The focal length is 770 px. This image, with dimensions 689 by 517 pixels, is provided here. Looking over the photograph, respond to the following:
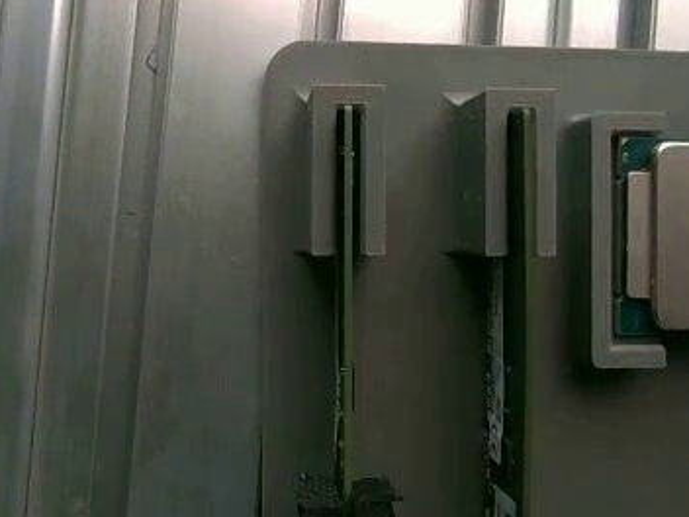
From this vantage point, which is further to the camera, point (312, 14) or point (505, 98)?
point (312, 14)

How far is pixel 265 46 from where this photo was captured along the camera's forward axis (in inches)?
7.12

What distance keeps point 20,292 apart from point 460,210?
104 mm

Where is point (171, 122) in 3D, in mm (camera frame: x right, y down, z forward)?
(-41, -32, 179)

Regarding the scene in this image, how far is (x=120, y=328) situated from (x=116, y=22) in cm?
7.3

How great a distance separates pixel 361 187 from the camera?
0.508 ft

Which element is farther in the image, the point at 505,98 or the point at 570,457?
the point at 570,457

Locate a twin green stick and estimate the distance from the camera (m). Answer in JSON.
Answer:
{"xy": [507, 322], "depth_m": 0.164}

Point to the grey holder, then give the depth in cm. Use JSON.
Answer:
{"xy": [419, 382], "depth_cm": 18.1}

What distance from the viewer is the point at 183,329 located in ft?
0.59

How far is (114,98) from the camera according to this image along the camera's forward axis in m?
0.18

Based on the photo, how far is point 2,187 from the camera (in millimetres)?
177

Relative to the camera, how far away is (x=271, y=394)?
180 mm

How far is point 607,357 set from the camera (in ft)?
0.57

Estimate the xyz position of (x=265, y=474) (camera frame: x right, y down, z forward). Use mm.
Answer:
(-19, 50, 181)

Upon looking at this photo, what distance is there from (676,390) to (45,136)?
161 millimetres

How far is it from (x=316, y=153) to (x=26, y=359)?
0.09 meters

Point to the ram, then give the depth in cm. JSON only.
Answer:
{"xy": [347, 302], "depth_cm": 15.5}

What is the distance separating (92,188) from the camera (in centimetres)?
17.9
